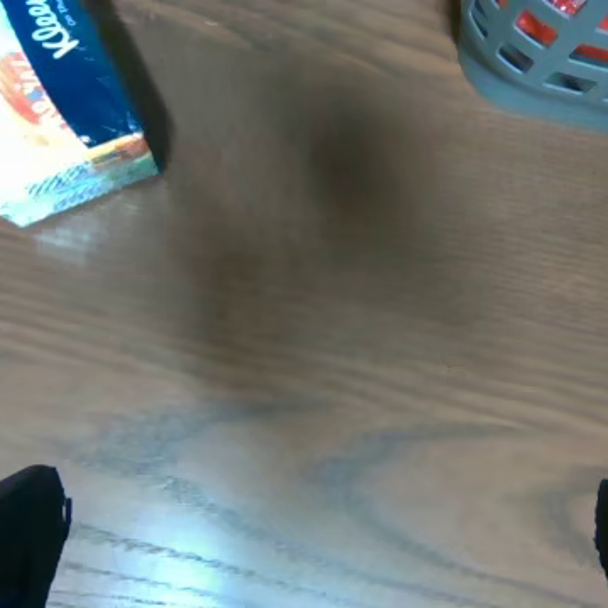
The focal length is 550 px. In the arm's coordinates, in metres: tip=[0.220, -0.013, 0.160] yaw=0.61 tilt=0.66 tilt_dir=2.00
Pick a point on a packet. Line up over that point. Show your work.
Packet: pixel (39, 125)
Spot straight below the gripper: (277, 442)
Offset right in the image ≈ -0.102 m
Offset up in the image ≈ 0.126 m
Image right, in the arm's axes = (cos(yaw), sin(yaw)) = (cos(0.61), sin(0.61)) = (0.820, 0.573)
Image up, in the arm's axes = (-sin(yaw), cos(yaw)) = (-0.573, 0.820)
Move = offset right × image right + offset up × image up = -0.102 × (0.820, 0.573) + 0.126 × (-0.573, 0.820) = (-0.156, 0.045) m
New position = tip + move = (0.220, -0.013) + (-0.156, 0.045) = (0.064, 0.032) m
Distance to move = √((-0.156)² + 0.045²) = 0.162 m
Already lined up (within 0.02 m)? 0.162 ≥ 0.02, so no
